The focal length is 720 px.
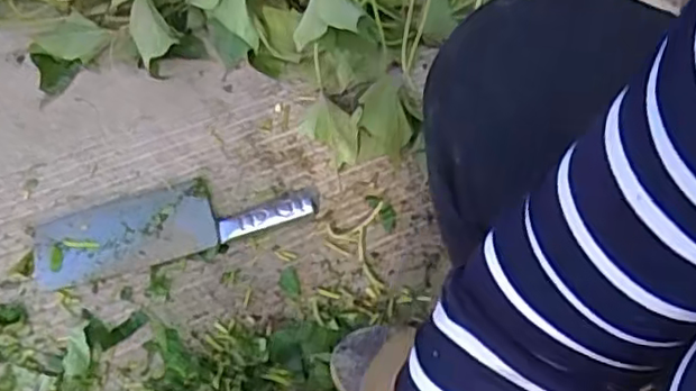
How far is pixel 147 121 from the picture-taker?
87.6 centimetres

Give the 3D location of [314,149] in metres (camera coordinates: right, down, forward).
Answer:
(-0.040, -0.055, 0.862)

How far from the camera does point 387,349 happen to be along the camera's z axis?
0.691 m

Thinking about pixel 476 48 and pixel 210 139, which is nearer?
pixel 476 48

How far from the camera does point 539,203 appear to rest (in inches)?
11.96

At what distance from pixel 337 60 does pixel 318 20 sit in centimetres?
13.2

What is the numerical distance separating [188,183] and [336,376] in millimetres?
287

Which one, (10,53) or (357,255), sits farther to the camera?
(10,53)

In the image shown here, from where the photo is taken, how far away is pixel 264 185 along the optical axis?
0.836 meters

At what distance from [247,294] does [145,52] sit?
0.323 meters

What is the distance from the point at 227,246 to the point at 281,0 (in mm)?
357

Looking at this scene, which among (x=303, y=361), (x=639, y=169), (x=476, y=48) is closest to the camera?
(x=639, y=169)

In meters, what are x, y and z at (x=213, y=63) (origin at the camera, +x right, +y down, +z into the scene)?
(-0.172, -0.169, 0.921)

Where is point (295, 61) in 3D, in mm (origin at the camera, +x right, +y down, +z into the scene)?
(-66, -171, 911)

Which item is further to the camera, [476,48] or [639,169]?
[476,48]

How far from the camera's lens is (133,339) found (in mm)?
737

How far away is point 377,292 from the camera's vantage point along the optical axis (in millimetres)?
777

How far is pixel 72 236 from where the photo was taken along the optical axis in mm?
783

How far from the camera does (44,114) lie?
0.867 metres

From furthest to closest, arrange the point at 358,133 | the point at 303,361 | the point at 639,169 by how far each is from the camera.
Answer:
the point at 358,133
the point at 303,361
the point at 639,169

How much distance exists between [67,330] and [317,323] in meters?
0.255

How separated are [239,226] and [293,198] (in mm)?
71

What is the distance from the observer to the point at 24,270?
768mm
